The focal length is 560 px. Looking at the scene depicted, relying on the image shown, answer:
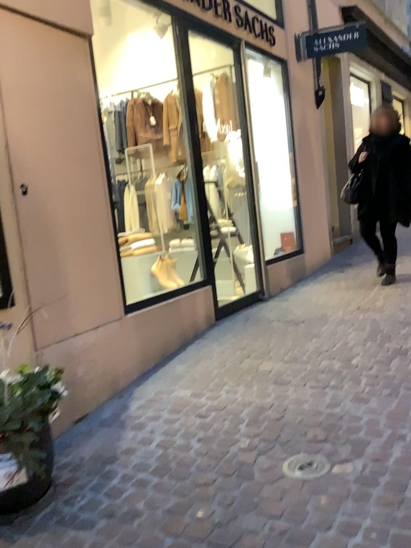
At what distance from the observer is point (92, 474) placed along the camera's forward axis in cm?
259

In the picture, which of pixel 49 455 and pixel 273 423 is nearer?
pixel 49 455

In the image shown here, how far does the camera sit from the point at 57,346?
3102 millimetres

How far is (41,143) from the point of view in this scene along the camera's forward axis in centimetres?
305

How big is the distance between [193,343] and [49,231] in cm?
157

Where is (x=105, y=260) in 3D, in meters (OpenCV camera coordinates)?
(-0.62, -0.08, 3.48)

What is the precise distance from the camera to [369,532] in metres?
1.96

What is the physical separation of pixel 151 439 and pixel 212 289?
199cm

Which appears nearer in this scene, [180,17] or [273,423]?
[273,423]

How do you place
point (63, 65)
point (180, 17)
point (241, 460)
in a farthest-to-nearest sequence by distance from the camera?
point (180, 17)
point (63, 65)
point (241, 460)

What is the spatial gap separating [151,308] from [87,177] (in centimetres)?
105

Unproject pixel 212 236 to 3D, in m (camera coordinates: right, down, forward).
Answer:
(0.06, -0.32, 4.78)

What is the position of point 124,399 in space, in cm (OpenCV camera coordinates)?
(-49, 75, 338)

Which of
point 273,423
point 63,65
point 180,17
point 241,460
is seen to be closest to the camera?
point 241,460

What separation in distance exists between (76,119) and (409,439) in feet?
8.14

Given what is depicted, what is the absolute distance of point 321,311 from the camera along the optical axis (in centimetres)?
478

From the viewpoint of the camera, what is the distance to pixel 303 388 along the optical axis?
3.24 m

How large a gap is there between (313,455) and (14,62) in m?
2.41

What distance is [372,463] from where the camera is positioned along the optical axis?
2390 millimetres

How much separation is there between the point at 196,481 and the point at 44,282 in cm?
135

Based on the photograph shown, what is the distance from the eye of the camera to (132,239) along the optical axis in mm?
4533

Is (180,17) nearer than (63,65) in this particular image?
No

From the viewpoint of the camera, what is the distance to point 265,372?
3.55 m
